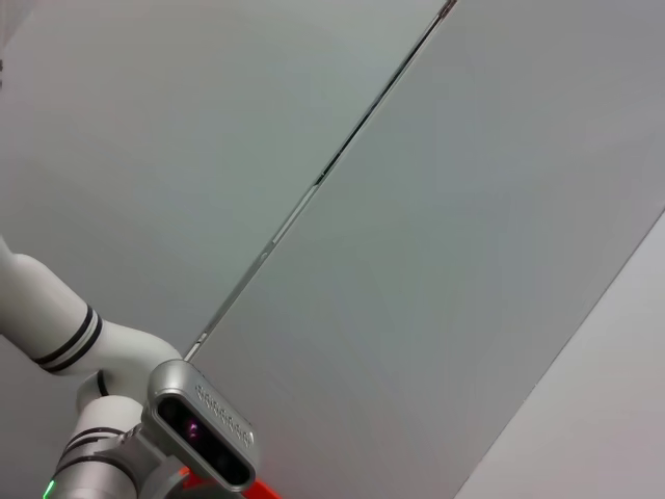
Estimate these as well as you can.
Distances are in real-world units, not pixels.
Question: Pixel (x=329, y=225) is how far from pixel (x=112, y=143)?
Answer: 274 mm.

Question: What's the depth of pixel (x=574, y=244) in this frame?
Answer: 835 mm.

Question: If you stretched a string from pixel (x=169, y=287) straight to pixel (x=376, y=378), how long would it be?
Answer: 283 mm.

